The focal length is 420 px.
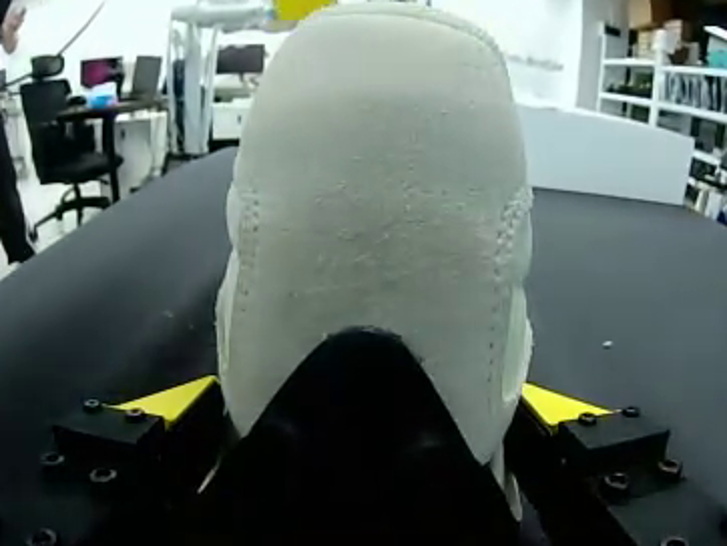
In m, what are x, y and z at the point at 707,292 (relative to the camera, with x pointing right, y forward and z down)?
(0.253, 0.238, 0.021)

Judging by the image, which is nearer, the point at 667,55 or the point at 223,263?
the point at 223,263

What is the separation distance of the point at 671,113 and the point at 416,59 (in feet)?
14.90

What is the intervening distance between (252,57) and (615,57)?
418.9 cm

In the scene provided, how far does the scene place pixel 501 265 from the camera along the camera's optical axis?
7.6 cm

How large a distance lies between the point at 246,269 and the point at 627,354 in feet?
0.61

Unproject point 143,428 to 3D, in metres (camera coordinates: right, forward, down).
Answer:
(-0.043, 0.072, 0.031)

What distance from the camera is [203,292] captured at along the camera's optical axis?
212 mm

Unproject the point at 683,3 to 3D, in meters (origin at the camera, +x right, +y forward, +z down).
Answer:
(3.516, 2.912, -2.827)

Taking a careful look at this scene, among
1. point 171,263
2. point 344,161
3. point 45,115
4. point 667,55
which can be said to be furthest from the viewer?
point 667,55

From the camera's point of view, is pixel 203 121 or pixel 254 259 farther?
pixel 203 121

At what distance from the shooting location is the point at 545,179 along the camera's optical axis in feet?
1.55

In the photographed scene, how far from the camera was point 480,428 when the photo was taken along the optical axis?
0.08 metres

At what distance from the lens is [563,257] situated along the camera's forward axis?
28.4 cm

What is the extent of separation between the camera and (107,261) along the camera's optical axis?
23.5 centimetres

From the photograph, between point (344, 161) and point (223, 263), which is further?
point (223, 263)

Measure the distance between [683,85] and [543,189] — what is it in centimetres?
375.8

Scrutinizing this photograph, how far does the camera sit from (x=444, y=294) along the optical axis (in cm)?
7.6

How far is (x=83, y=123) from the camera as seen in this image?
1.91 m

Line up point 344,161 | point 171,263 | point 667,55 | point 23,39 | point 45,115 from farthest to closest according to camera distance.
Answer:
point 23,39 > point 667,55 > point 45,115 > point 171,263 > point 344,161

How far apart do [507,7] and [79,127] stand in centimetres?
439.9

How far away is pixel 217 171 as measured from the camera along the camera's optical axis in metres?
0.46

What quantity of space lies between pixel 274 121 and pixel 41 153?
2.55 m
